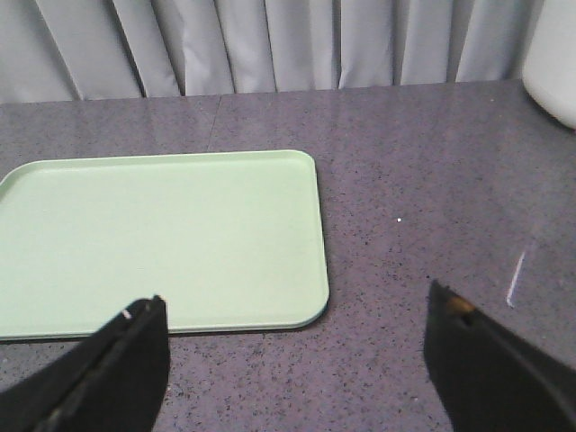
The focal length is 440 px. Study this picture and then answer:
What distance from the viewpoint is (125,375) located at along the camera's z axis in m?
0.091

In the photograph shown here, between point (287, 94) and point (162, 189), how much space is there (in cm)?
29.7

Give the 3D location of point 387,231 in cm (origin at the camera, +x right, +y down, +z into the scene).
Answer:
(10.5, 2.7, 45.5)

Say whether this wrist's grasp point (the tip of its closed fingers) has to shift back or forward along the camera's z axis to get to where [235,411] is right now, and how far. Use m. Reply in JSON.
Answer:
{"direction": "forward", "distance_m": 0.202}

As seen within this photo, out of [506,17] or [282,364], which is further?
[506,17]

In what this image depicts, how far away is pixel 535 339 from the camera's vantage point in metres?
0.350

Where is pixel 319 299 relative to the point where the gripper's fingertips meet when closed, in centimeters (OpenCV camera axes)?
(2.7, 4.9, 26.7)

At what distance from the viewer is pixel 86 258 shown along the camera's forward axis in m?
0.438

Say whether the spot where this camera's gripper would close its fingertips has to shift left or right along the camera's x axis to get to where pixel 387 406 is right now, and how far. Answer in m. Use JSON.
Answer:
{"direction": "right", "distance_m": 0.069}

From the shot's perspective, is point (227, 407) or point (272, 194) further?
point (272, 194)

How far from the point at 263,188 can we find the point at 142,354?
1.380 ft

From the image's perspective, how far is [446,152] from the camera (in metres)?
0.563

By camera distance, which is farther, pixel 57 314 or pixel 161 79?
pixel 161 79

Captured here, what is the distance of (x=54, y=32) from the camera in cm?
67.5

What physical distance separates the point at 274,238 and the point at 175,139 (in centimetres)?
26.2

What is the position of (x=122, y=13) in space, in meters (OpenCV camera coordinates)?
(-0.241, -0.284, 0.663)

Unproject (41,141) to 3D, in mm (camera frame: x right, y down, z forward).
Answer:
(-349, -91, 641)

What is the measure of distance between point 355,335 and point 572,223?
26.3cm

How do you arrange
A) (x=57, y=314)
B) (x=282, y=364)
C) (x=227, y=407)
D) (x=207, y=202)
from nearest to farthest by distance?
(x=227, y=407), (x=282, y=364), (x=57, y=314), (x=207, y=202)

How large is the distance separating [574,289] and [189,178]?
0.410 m

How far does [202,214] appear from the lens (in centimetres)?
48.3

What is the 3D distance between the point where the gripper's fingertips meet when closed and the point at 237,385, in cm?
24.3

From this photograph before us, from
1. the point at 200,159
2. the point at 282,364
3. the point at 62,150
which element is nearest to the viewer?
the point at 282,364

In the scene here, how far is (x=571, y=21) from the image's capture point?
52.8cm

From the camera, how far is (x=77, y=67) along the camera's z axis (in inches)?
28.07

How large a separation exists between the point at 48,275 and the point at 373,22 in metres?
0.542

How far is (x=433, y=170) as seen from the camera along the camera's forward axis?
1.750 feet
